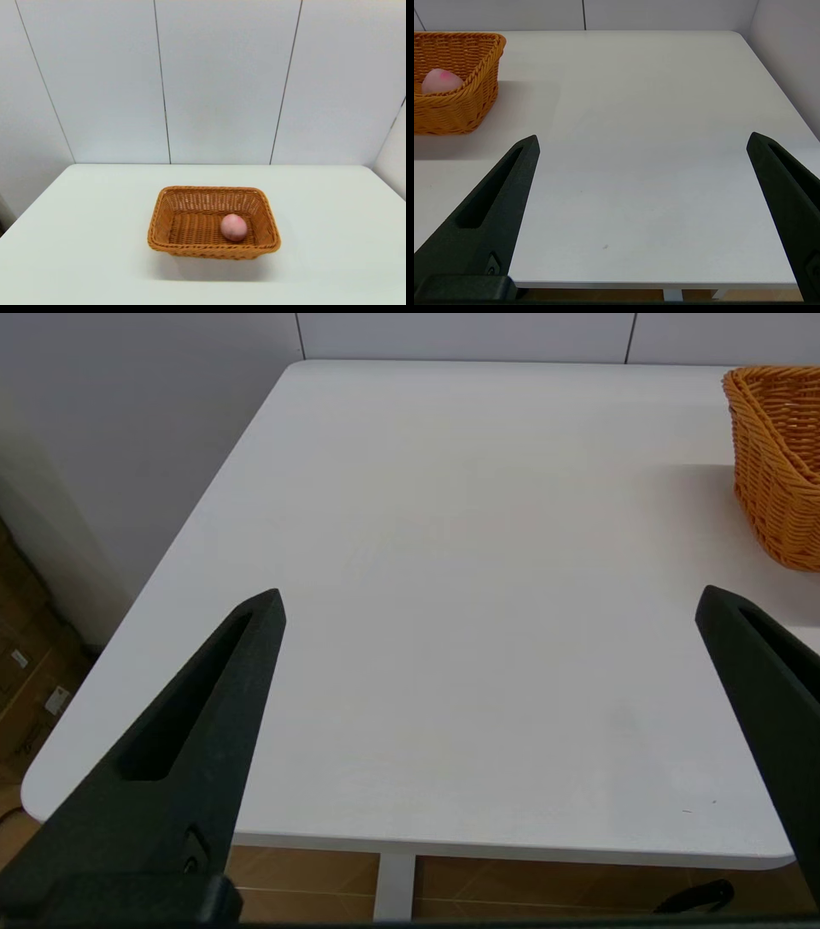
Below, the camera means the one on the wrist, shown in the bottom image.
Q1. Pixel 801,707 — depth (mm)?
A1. Close to 81 millimetres.

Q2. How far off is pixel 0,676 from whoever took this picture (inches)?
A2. Close to 40.5 inches.

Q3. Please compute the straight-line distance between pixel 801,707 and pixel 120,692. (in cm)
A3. They're about 35.2 centimetres apart.

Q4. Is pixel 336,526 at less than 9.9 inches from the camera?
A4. Nope.

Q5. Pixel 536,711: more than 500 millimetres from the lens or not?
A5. Nope.

